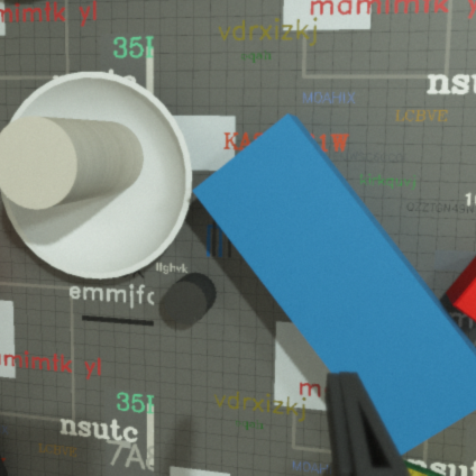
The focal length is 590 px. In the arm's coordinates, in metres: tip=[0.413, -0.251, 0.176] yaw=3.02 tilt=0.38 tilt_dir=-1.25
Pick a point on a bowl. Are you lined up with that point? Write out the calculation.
Bowl: pixel (121, 216)
Where the gripper would land: (261, 247)
Gap right in the image ≈ -0.082 m
Gap up in the image ≈ 0.006 m
Image right, in the arm's axes = (cos(yaw), sin(yaw)) = (cos(3.02), sin(3.02)) = (-0.993, 0.121)
Image up, in the arm's axes = (-sin(yaw), cos(yaw)) = (-0.121, -0.993)
Move = gap right * image right + gap up * image up = -0.082 * (-0.993, 0.121) + 0.006 * (-0.121, -0.993) = (0.081, -0.016) m
Target = tip + move = (0.413, -0.251) + (0.081, -0.016) = (0.494, -0.267) m
Length of the move = sqrt(0.081^2 + (-0.016)^2) = 0.083 m
Lined up (within 0.02 m)? 0.083 >= 0.02, so no
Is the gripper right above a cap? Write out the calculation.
Cap: pixel (190, 298)
Where the gripper would land: (261, 247)
Gap right in the image ≈ -0.039 m
Gap up in the image ≈ -0.031 m
Image right, in the arm's axes = (cos(yaw), sin(yaw)) = (cos(3.02), sin(3.02)) = (-0.993, 0.121)
Image up, in the arm's axes = (-sin(yaw), cos(yaw)) = (-0.121, -0.993)
Move = gap right * image right + gap up * image up = -0.039 * (-0.993, 0.121) + (-0.031) * (-0.121, -0.993) = (0.042, 0.026) m
Target = tip + move = (0.413, -0.251) + (0.042, 0.026) = (0.455, -0.225) m
Length of the move = sqrt(0.042^2 + 0.026^2) = 0.049 m
Lined up (within 0.02 m)? 0.049 >= 0.02, so no
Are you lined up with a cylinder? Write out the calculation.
Cylinder: pixel (64, 159)
Where the gripper would land: (261, 247)
Gap right in the image ≈ -0.075 m
Gap up in the image ≈ 0.040 m
Image right, in the arm's axes = (cos(yaw), sin(yaw)) = (cos(3.02), sin(3.02)) = (-0.993, 0.121)
Image up, in the arm's axes = (-sin(yaw), cos(yaw)) = (-0.121, -0.993)
Move = gap right * image right + gap up * image up = -0.075 * (-0.993, 0.121) + 0.040 * (-0.121, -0.993) = (0.070, -0.049) m
Target = tip + move = (0.413, -0.251) + (0.070, -0.049) = (0.483, -0.300) m
Length of the move = sqrt(0.070^2 + (-0.049)^2) = 0.085 m
Lined up (within 0.02 m)? 0.085 >= 0.02, so no
